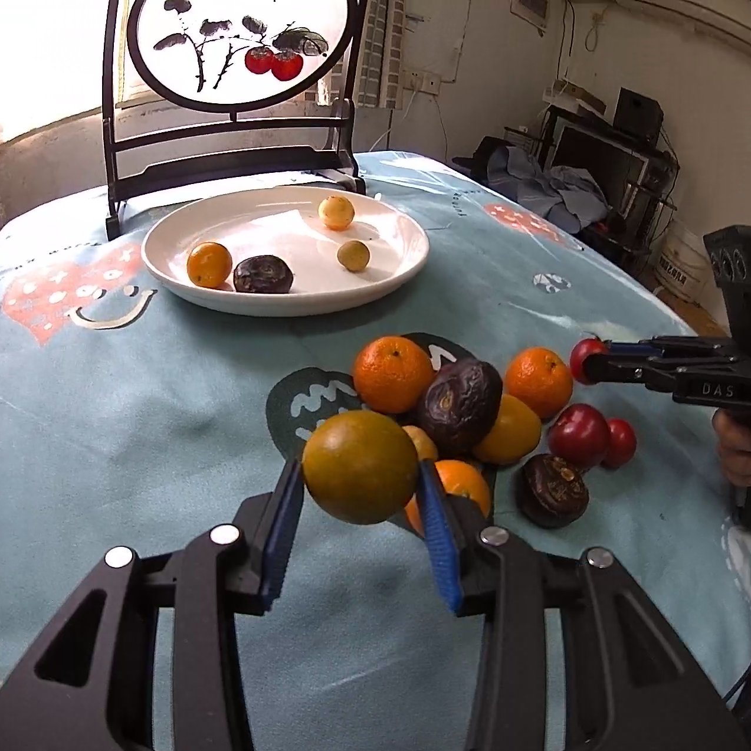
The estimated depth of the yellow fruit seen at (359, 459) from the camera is 10.6 cm.
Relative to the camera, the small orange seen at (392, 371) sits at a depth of 18.9 cm.
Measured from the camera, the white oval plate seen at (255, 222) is 35.7 cm away.
